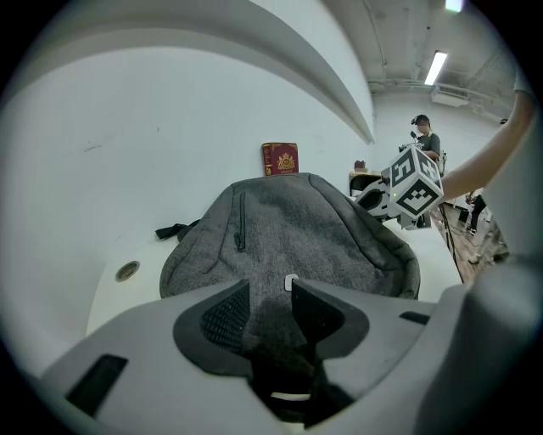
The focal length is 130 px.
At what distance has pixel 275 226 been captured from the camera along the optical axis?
0.217 meters

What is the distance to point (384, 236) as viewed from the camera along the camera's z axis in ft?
0.504

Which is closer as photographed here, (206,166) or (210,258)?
(210,258)

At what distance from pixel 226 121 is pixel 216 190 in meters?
0.228

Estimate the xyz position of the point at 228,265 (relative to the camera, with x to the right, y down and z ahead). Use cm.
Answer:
(-5.6, 6.5, 16.2)

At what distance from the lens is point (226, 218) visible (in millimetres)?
257

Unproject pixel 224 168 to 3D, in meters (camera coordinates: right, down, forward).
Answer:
(-0.149, -0.158, 0.388)

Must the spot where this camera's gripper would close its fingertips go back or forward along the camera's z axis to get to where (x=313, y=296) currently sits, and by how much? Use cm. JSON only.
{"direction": "back", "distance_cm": 2.9}

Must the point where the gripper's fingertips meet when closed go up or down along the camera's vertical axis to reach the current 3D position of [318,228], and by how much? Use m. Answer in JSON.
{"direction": "up", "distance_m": 0.036}

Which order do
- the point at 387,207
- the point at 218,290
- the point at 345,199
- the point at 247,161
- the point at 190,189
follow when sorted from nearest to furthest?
1. the point at 218,290
2. the point at 387,207
3. the point at 345,199
4. the point at 190,189
5. the point at 247,161

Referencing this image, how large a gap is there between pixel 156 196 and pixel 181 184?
73 mm

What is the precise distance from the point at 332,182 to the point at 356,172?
0.914 m

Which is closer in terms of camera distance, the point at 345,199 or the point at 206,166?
the point at 345,199

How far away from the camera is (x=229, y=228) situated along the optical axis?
9.22 inches

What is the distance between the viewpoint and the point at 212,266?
6.00 inches

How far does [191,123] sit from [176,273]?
1.243 feet

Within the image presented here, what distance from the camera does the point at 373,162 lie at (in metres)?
2.922

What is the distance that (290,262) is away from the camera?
16.3 cm

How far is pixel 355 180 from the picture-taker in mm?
1089

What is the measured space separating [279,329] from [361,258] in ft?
0.436

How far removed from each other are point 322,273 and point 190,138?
43.1cm

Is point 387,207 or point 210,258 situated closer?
point 210,258

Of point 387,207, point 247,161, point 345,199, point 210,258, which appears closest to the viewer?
point 210,258

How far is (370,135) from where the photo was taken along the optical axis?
207.1 centimetres

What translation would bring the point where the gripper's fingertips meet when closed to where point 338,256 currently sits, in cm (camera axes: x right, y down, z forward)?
(8.4, -0.1, 4.6)

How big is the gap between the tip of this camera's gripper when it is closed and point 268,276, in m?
0.046

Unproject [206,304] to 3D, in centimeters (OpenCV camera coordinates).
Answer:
(-3.8, 5.2, 6.3)
